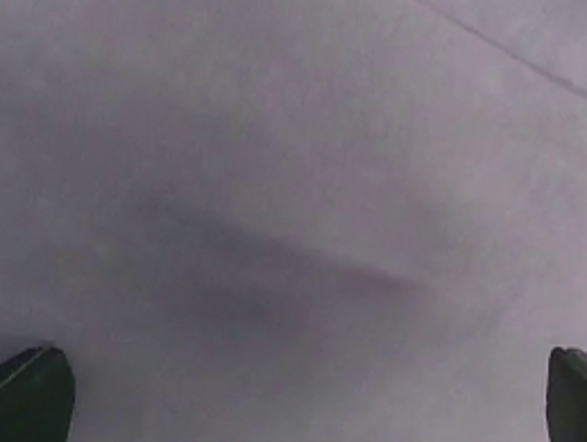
<question>Where in the image do you see the cloth, and how far from the camera (in inches)?</question>
<answer>406,10, 6.2 inches</answer>
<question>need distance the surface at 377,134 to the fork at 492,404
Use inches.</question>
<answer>Fork not found.</answer>
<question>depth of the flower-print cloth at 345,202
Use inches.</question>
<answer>Not in frame.</answer>
